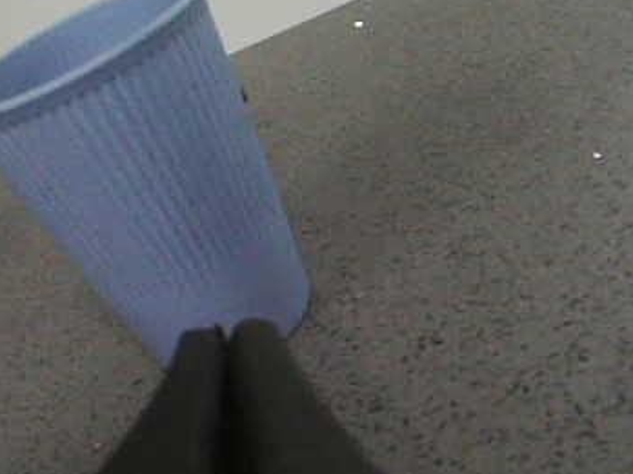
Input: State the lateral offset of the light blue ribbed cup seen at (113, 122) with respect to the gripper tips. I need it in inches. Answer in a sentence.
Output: The left/right displacement of the light blue ribbed cup seen at (113, 122) relative to the tool tip is 1.2 in left.
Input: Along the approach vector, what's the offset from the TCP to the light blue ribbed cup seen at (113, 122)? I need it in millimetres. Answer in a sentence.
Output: In the gripper's forward direction, the gap from the tips to the light blue ribbed cup seen at (113, 122) measures 119 mm.
